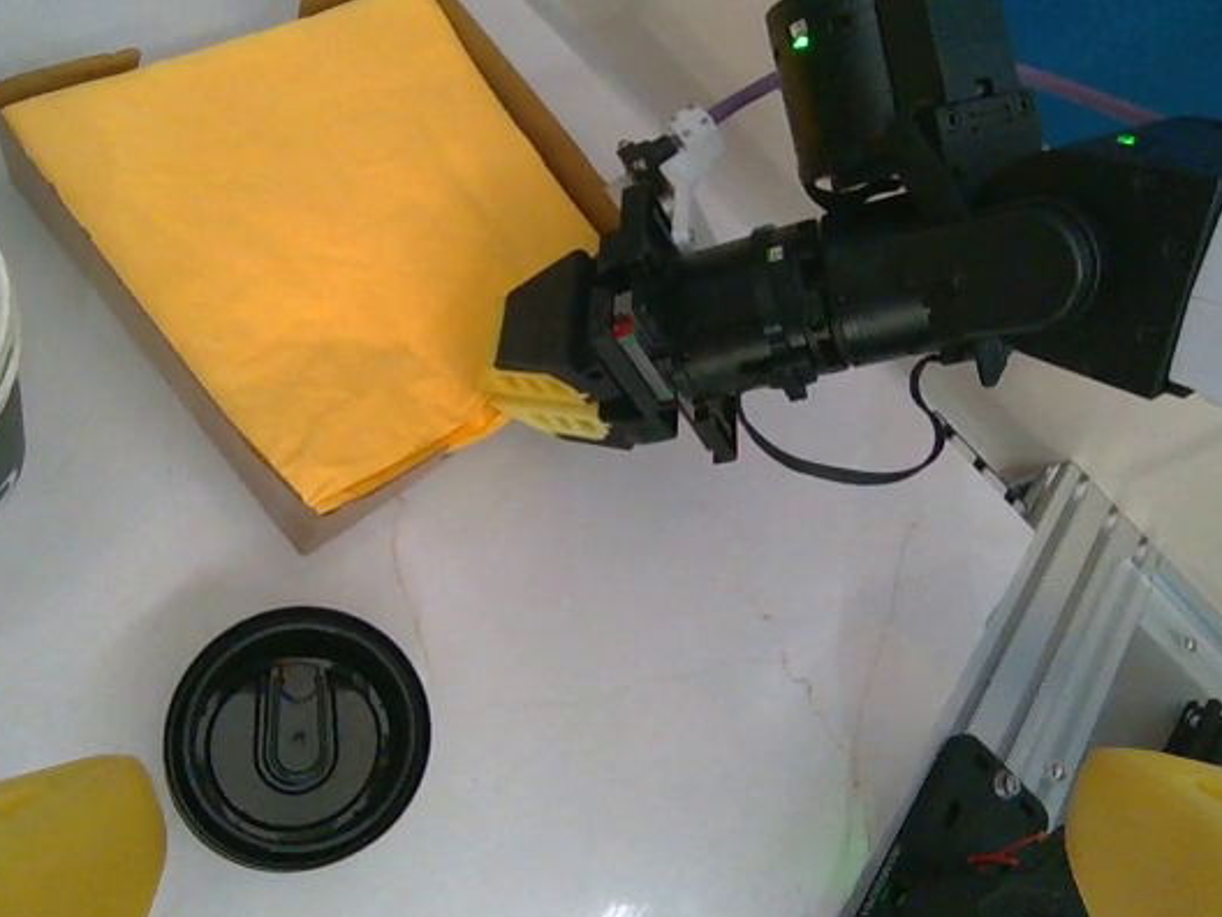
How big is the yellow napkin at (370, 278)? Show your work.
True size ≈ 20.5 cm
Endpoints: (211, 49), (480, 437)
Apparent size = √((480 − 211)² + (437 − 49)²) = 472 px
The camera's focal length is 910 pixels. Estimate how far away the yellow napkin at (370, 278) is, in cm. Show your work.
Depth = focal length × true size / apparent size = 910 × 20.5 / 472 = 39.5 cm
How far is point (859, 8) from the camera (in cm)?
27.5
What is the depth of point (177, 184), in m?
0.37
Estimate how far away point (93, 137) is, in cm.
35.7
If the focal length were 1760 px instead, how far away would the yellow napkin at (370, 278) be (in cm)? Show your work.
Depth = focal length × true size / apparent size = 1760 × 20.5 / 472 = 76.4 cm
